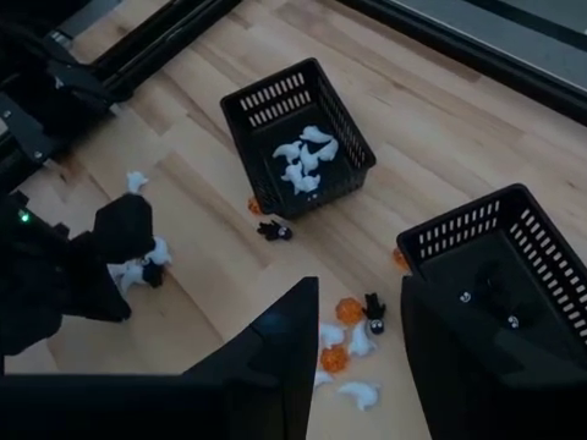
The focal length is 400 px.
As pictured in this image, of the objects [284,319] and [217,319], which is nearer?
[284,319]

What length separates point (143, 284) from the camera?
421mm

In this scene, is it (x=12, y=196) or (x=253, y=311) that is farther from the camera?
(x=253, y=311)

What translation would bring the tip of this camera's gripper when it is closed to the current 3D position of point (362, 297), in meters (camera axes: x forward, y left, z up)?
(0.250, -0.044, -0.051)

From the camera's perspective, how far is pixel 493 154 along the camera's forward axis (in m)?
0.384

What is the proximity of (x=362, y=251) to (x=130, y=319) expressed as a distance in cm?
23.9

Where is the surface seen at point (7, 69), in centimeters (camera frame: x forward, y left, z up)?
(44.0, 29.9, 15.9)

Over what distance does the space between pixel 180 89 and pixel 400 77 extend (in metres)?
0.283

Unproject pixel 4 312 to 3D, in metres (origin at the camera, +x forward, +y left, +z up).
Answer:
(0.277, 0.191, -0.061)

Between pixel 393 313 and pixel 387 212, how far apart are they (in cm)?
9.9

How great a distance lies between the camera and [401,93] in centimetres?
44.4

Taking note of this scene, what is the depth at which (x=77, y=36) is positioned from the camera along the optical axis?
0.648m

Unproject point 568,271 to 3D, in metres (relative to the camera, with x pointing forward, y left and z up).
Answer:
(0.288, -0.208, -0.040)

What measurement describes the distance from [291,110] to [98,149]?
10.05 inches

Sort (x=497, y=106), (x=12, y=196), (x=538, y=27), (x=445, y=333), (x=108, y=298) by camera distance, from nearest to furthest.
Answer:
(x=445, y=333) → (x=12, y=196) → (x=108, y=298) → (x=497, y=106) → (x=538, y=27)

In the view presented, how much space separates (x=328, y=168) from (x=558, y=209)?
0.221m

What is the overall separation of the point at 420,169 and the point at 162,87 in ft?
1.183

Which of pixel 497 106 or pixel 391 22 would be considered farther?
pixel 391 22

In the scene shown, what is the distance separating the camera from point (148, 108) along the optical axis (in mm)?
536

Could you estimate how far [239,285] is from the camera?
1.292 ft

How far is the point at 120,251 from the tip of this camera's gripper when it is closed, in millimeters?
261

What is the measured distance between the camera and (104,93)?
525mm

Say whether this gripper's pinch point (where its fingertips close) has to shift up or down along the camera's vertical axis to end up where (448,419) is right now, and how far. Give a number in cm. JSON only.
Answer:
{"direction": "down", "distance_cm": 2.0}

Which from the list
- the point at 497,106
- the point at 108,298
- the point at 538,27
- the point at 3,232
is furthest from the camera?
the point at 538,27

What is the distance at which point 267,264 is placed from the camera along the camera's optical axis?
1.299 ft

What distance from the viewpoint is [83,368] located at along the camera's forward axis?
39.7 cm

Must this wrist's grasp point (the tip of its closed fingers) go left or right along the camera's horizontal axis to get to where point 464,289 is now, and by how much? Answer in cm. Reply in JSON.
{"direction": "right", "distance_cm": 12.9}
